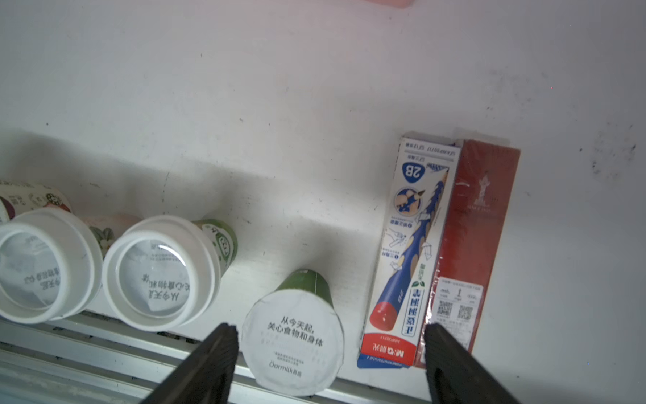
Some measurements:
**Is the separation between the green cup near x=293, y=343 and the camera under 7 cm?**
No.

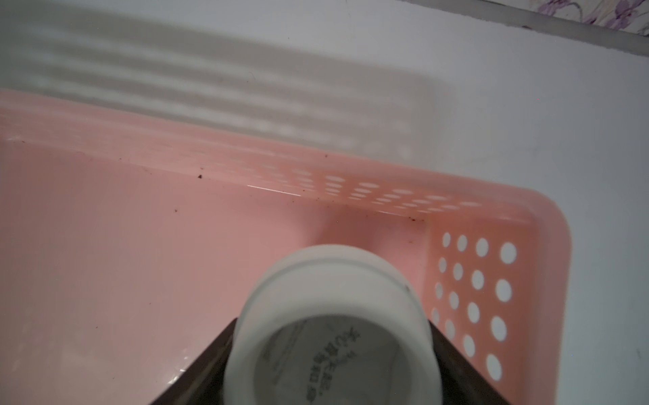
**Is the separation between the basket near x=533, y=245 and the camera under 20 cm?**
Yes.

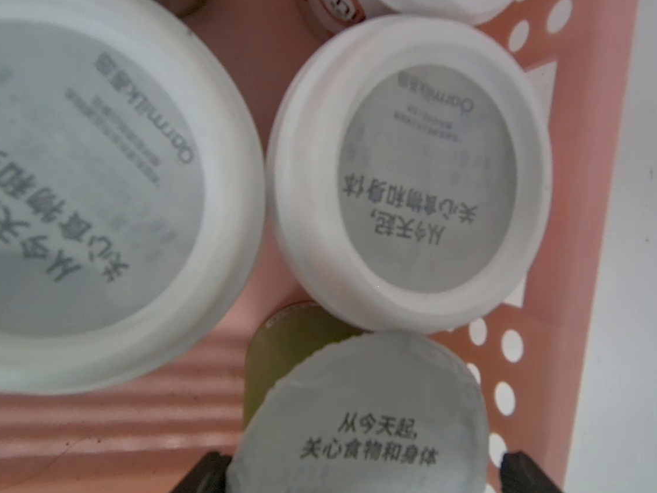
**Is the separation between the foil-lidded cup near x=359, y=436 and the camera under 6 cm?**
No.

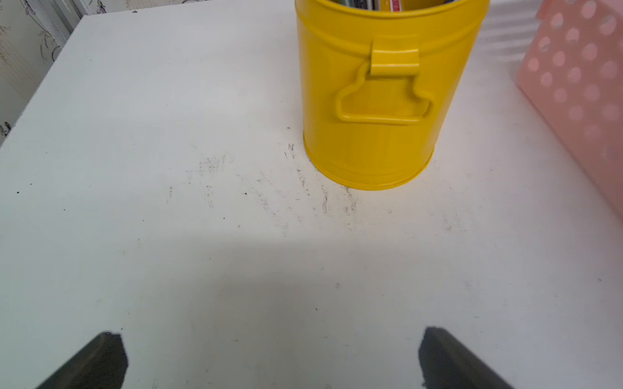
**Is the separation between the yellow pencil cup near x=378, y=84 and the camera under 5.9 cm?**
No.

